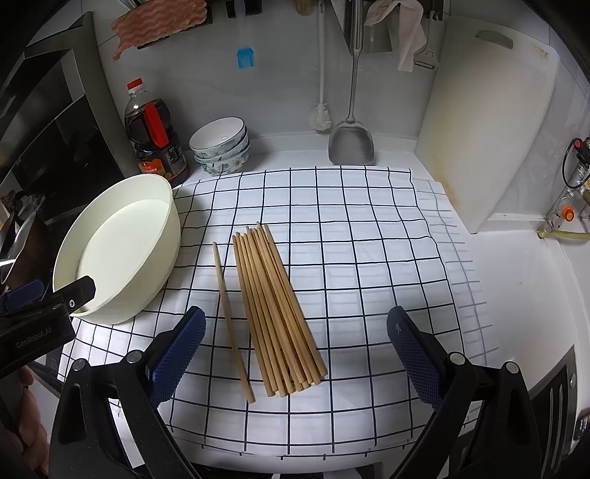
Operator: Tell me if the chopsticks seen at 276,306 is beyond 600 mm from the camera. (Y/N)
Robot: N
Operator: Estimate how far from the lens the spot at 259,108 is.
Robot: 41.1 cm
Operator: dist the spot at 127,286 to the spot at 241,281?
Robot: 15.4 cm
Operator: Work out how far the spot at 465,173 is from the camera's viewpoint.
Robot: 31.8 cm
